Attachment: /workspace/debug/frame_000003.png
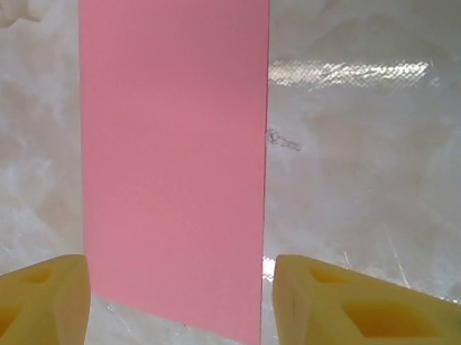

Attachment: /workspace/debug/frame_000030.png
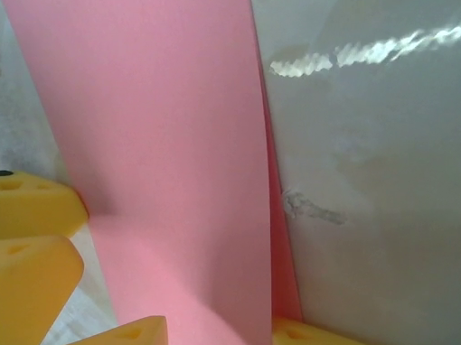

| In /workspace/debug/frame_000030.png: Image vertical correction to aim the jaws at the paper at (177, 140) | up |
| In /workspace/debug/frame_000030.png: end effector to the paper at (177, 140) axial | 0.02 m |
